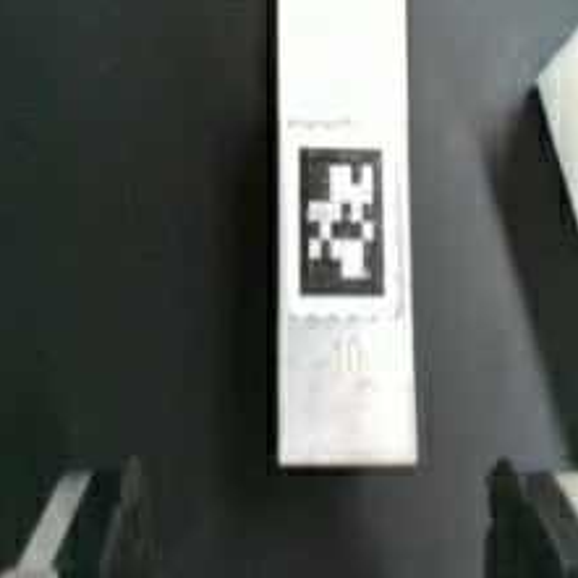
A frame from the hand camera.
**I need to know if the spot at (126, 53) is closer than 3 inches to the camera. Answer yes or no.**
No

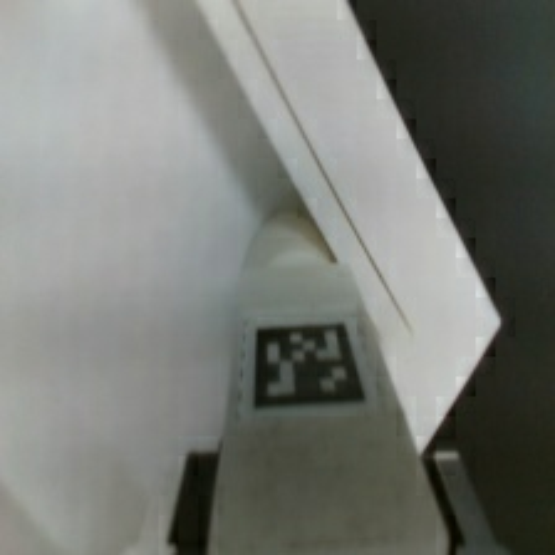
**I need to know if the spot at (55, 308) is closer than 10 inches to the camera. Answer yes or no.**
Yes

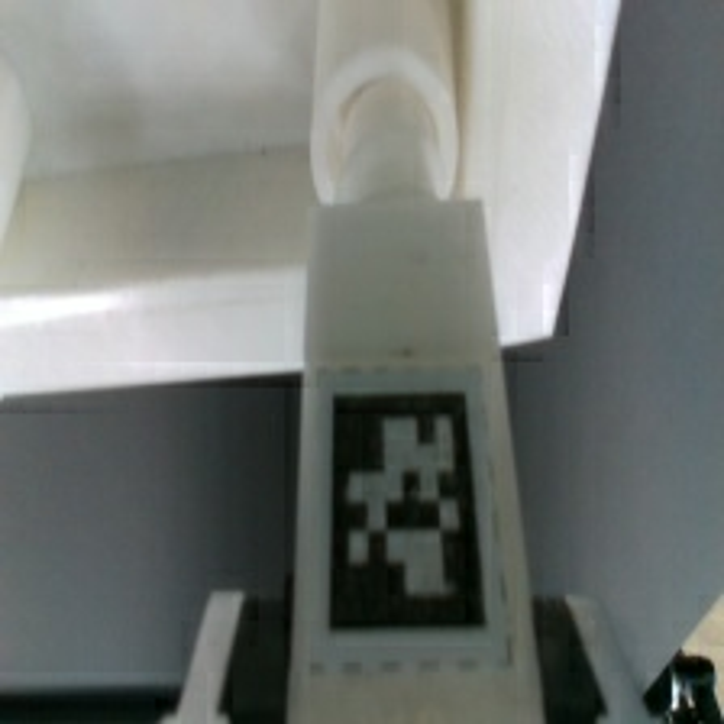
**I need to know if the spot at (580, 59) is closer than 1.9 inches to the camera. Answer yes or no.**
No

